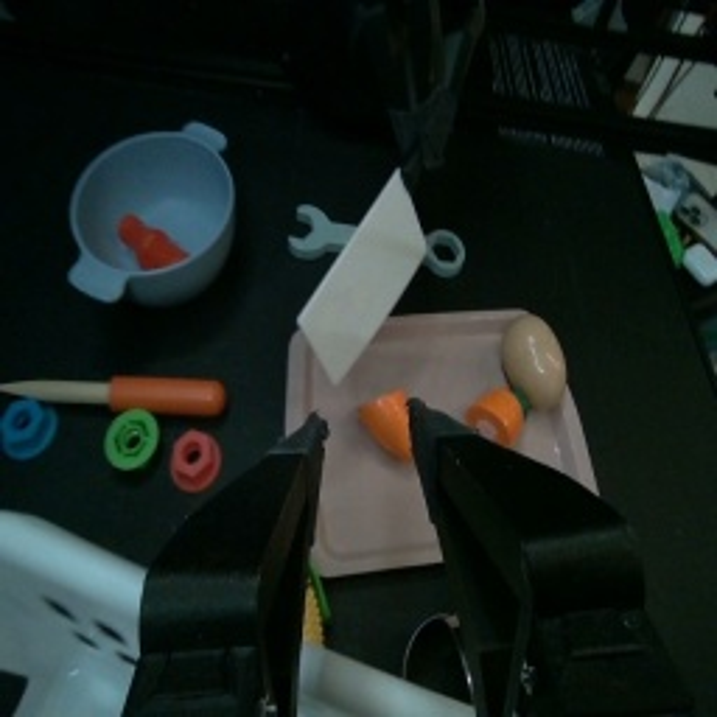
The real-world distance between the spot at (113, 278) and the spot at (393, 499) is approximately 0.235 m.
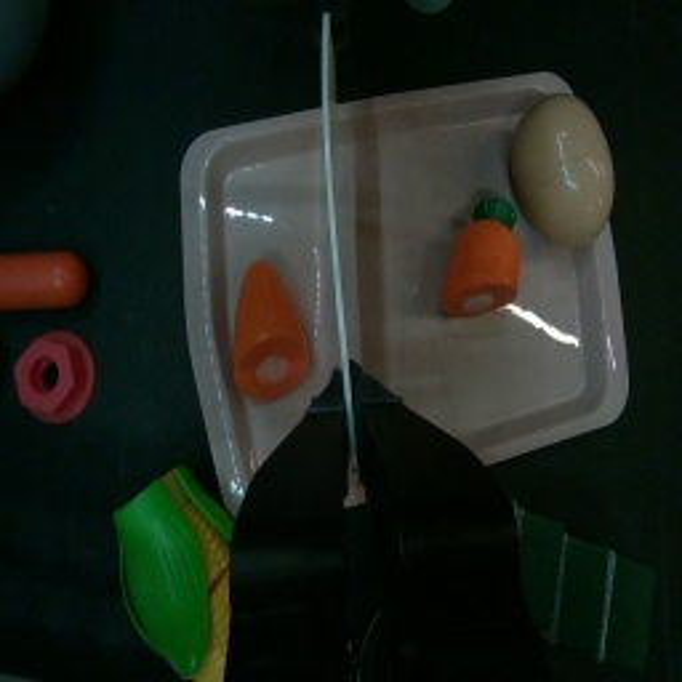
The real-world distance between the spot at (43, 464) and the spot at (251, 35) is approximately 0.190 m.
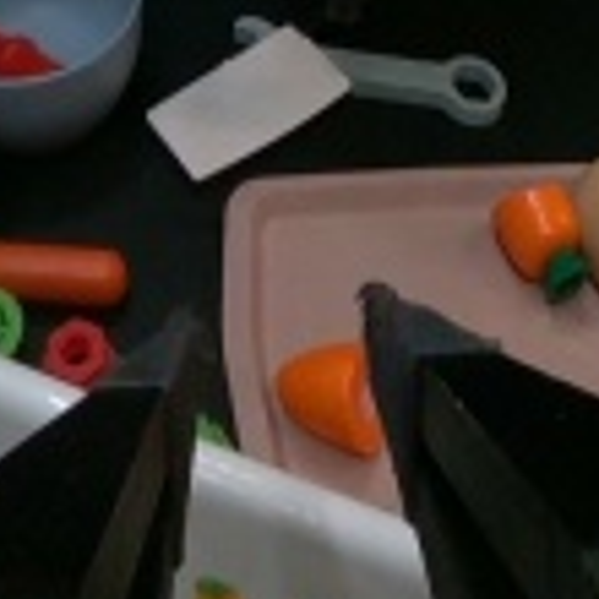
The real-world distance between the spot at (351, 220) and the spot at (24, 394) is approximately 0.232 m.
